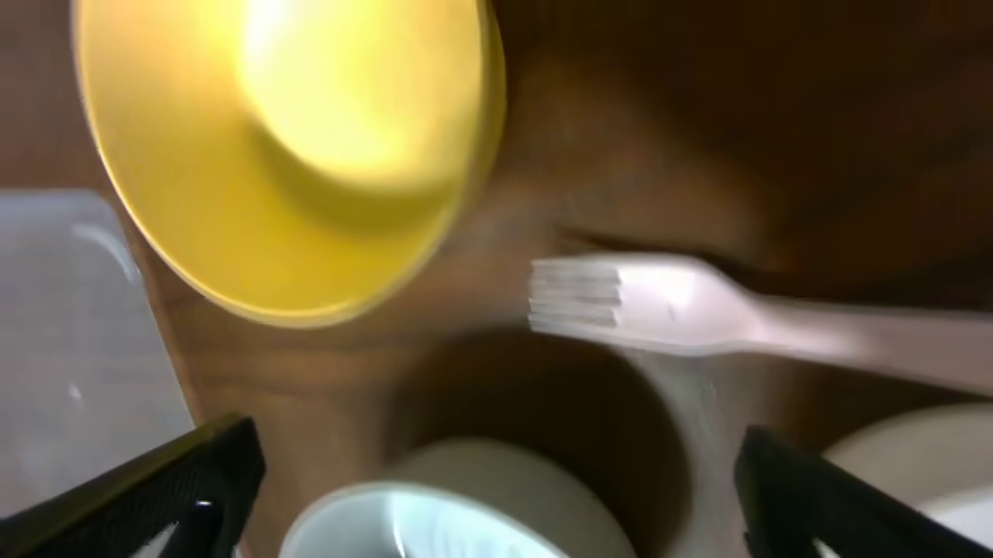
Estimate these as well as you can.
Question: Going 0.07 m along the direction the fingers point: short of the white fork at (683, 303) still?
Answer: no

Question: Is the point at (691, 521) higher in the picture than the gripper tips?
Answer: No.

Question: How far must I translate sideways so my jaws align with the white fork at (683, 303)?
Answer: Something like 0.05 m right.

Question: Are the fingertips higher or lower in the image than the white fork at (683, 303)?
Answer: In the image, the fingertips appear lower than the white fork at (683, 303).

